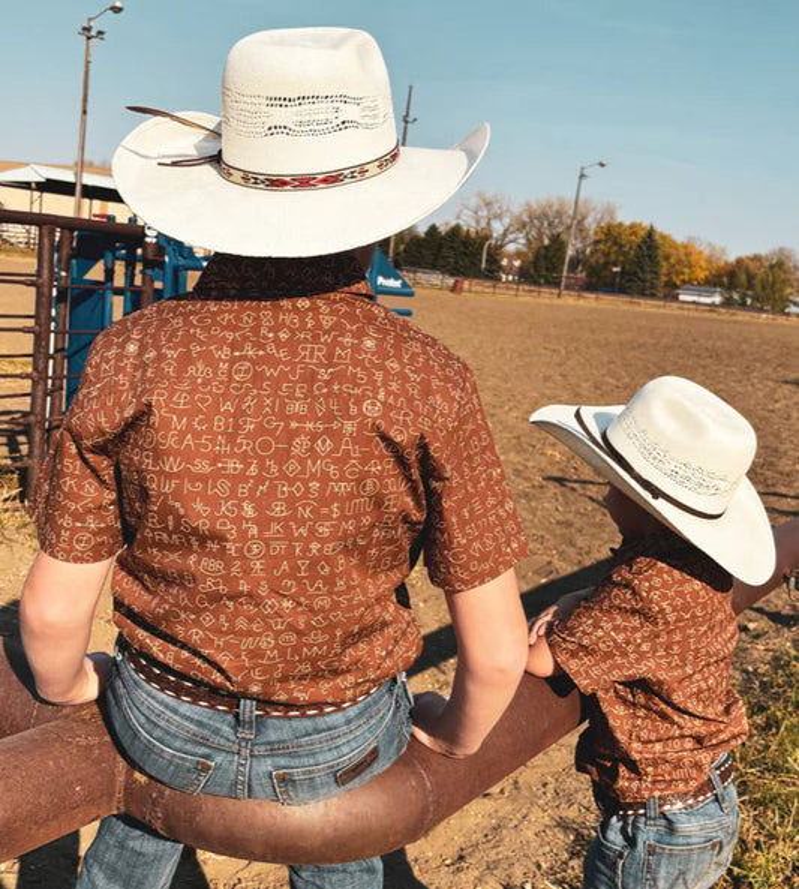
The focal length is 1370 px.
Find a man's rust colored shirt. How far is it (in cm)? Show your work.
Location: (278, 480)
Opposite edges: (71, 417), (520, 552)
Apparent size = √((520 - 71)² + (552 - 417)²) = 469 px
Physical size ≈ 43.3 cm
Distance from the camera = focal length × physical size / apparent size = 1370 × 43.3 / 469 = 126.5 cm
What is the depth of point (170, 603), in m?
1.29
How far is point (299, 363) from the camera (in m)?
1.24
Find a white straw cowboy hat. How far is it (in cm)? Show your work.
Location: (290, 155)
Opposite edges: (113, 170), (487, 134)
Apparent size = √((487 - 113)² + (170 - 134)²) = 376 px
Physical size ≈ 36.0 cm
Distance from the camera = focal length × physical size / apparent size = 1370 × 36.0 / 376 = 131.2 cm
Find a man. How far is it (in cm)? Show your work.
Location: (273, 466)
Opposite edges: (291, 880), (303, 29)
Apparent size = √((303 - 291)² + (880 - 29)²) = 851 px
Physical size ≈ 80.2 cm
Distance from the camera = focal length × physical size / apparent size = 1370 × 80.2 / 851 = 129.1 cm
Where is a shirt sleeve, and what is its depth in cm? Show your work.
Location: (87, 460)
Opposite edges: (66, 559), (111, 329)
Apparent size = √((111 - 66)² + (559 - 329)²) = 234 px
Physical size ≈ 22.0 cm
Distance from the camera = focal length × physical size / apparent size = 1370 × 22.0 / 234 = 128.8 cm
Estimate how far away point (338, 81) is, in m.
1.28
